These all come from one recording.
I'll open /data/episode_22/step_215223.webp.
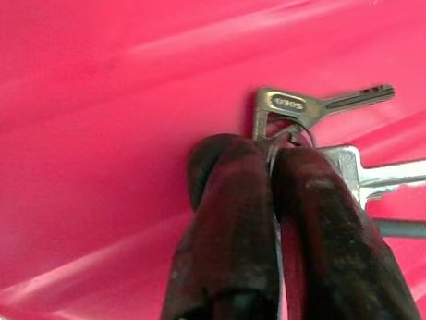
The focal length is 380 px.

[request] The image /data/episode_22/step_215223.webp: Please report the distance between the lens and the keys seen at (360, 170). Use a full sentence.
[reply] The keys seen at (360, 170) appears at a camera distance of 11.1 centimeters.
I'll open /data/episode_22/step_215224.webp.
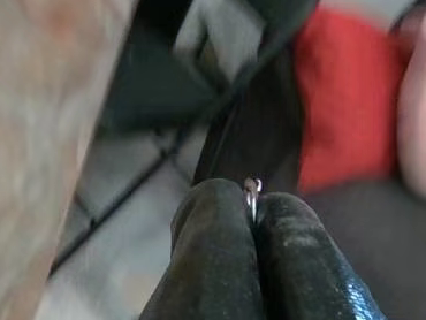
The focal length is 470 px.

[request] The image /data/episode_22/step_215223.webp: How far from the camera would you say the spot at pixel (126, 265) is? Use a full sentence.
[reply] The range from the camera to the spot at pixel (126, 265) is 11.1 centimeters.
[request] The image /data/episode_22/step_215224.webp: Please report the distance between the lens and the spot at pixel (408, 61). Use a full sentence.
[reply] Looking through the camera, the spot at pixel (408, 61) is about 89.4 centimeters away.
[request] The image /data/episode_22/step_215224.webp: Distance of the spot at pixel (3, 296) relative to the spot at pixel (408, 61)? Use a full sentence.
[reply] The spot at pixel (408, 61) and the spot at pixel (3, 296) are 79.4 centimeters apart.
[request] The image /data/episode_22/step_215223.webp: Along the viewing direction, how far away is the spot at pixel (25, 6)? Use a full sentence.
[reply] Seen from the camera, the spot at pixel (25, 6) lies at a depth of 9.7 centimeters.
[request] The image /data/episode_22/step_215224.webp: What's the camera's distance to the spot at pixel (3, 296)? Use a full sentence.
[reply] The z-distance from the camera to the spot at pixel (3, 296) is 51.7 centimeters.
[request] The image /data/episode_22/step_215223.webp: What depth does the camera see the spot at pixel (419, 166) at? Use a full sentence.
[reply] Looking through the camera, the spot at pixel (419, 166) is about 11.3 centimeters away.
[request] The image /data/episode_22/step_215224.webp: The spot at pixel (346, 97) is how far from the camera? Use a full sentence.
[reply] The spot at pixel (346, 97) lies at roughly 85.9 centimeters from the camera.
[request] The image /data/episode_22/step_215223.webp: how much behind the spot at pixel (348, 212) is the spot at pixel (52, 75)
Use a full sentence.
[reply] How much farther the spot at pixel (52, 75) is than the spot at pixel (348, 212) from the camera: 3.7 centimeters.
